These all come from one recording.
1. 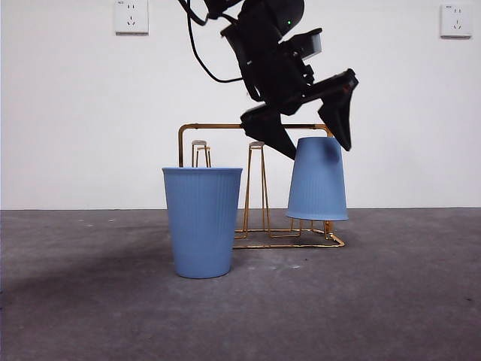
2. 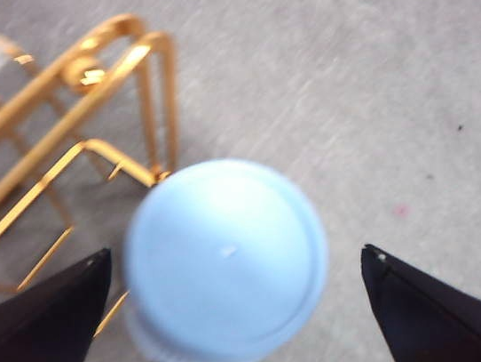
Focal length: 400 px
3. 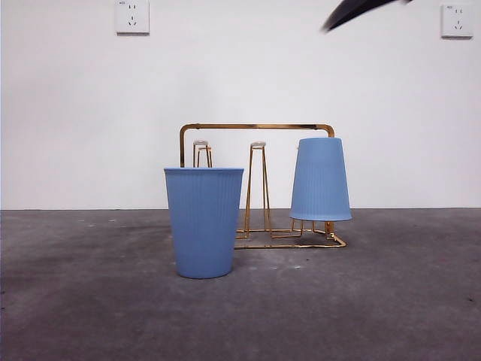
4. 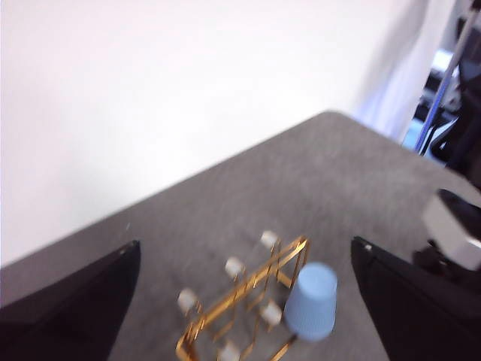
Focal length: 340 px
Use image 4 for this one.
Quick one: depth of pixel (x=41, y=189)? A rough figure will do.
around 65 centimetres

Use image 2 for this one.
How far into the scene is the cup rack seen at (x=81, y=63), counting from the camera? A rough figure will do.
around 17 centimetres

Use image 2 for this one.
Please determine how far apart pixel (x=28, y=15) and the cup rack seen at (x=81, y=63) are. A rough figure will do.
around 18 centimetres

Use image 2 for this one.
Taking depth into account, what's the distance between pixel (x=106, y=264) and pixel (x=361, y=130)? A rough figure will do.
around 23 centimetres

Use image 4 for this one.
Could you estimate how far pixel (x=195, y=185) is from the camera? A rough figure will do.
around 87 centimetres

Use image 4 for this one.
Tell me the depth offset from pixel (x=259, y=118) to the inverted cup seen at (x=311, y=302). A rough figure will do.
around -46 centimetres

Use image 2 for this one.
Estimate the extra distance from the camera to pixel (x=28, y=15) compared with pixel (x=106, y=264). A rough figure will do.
around 18 centimetres

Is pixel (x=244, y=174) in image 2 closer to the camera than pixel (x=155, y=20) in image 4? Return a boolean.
true

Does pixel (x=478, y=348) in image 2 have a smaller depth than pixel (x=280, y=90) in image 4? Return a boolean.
true

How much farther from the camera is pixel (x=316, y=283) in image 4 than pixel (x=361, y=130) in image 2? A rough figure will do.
20 centimetres

